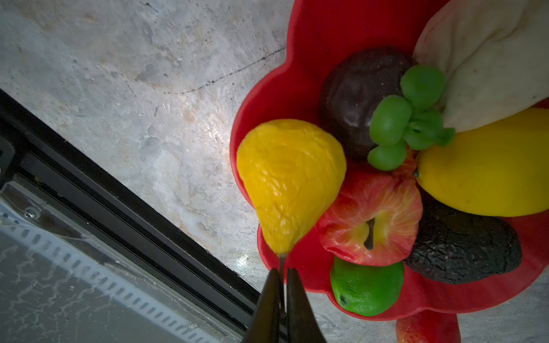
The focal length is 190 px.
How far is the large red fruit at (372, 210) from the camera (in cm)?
11.1
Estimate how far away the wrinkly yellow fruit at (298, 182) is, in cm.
8.0
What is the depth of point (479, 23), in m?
0.079
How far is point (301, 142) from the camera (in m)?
0.084
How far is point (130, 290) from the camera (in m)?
0.233
